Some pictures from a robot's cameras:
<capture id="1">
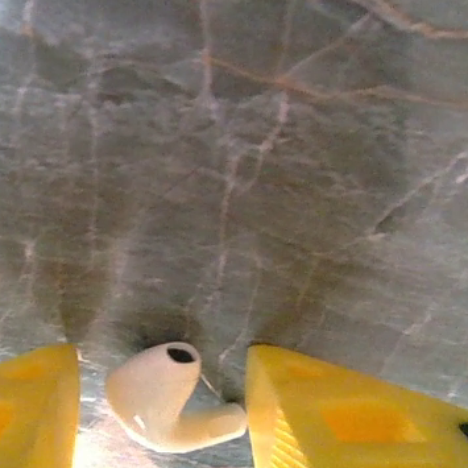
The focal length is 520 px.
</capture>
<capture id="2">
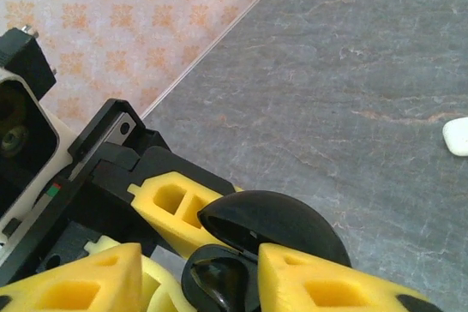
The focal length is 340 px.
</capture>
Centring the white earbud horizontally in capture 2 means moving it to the left.
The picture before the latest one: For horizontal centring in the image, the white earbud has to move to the right.
